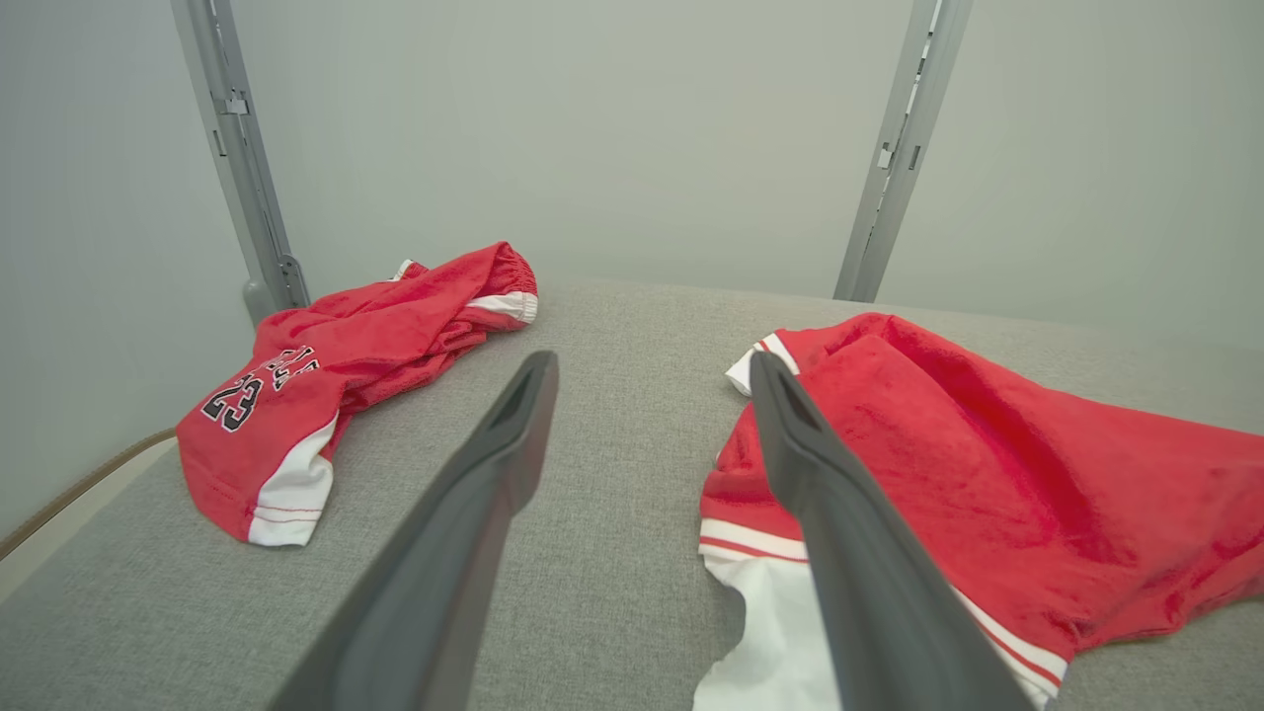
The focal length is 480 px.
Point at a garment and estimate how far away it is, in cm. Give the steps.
Position in the image: (353, 349)
Edge pixels: (202, 512), (464, 255)
Size in pixels = √((464 - 202)² + (512 - 255)²) = 367 px
True size ≈ 23.1 cm
Distance = focal length × true size / size in pixels = 480 × 23.1 / 367 = 30.2 cm
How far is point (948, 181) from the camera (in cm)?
72.0
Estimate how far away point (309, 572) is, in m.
0.216
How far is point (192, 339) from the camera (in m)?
0.623
